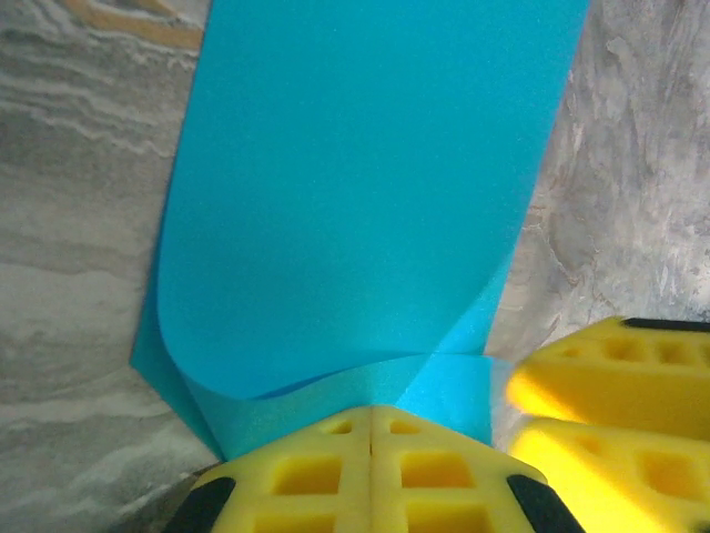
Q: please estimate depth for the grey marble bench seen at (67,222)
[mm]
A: Approx. 47 mm.
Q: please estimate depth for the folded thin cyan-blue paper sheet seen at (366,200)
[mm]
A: Approx. 79 mm.
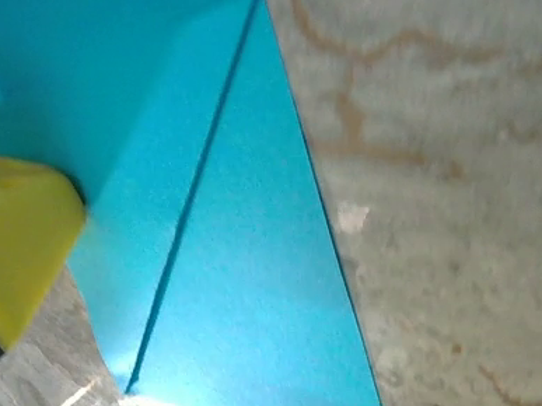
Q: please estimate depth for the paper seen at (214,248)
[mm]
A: Approx. 116 mm.
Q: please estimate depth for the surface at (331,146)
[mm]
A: Approx. 88 mm.
